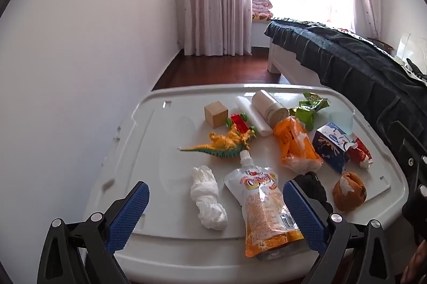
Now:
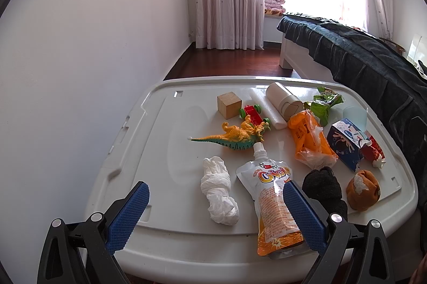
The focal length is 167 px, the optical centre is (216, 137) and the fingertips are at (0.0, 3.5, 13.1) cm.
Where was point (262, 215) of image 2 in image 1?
[249, 220]
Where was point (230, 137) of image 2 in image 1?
[216, 146]
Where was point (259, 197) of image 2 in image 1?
[245, 203]
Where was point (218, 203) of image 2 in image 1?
[207, 210]
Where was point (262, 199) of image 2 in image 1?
[248, 205]
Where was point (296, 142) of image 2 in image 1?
[281, 148]
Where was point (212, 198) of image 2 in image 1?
[201, 205]
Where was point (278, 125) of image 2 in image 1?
[264, 132]
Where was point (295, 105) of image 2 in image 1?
[281, 112]
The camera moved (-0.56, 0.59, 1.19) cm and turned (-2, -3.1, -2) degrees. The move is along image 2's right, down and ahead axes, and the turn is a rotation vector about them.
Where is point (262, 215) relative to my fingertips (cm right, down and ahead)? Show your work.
Same point in image 1: (249, 220)
Lens distortion: too large to triangulate
Depth by eye ≈ 15.1 cm
Right of the camera ≈ 4.6 cm
Down from the camera ≈ 7.9 cm
Offset = (right, down, depth) - fingertips = (4.6, 7.9, 15.1) - (0.0, 3.5, 13.1) = (4.6, 4.4, 2.0) cm
Between the fingers? no
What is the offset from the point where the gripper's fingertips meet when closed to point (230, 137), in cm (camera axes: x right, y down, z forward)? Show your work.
Same point in image 1: (216, 146)
Lens distortion: small
With the camera's turn undone = (216, 146) rotated by (2, 3.1, 2) degrees = (225, 140)
Shift in x = 225 - 230 = -5 px, too small to triangulate
Depth by eye ≈ 24.6 cm
Right of the camera = (x - centre x) × depth / focal length = (230 - 216) × 24.6 / 167 = 2.1 cm
Down from the camera = (y - centre y) × depth / focal length = (137 - 137) × 24.6 / 167 = 0.0 cm
Offset = (right, down, depth) - fingertips = (2.1, 0.0, 24.6) - (0.0, 3.5, 13.1) = (2.1, -3.5, 11.5) cm
Between the fingers? no
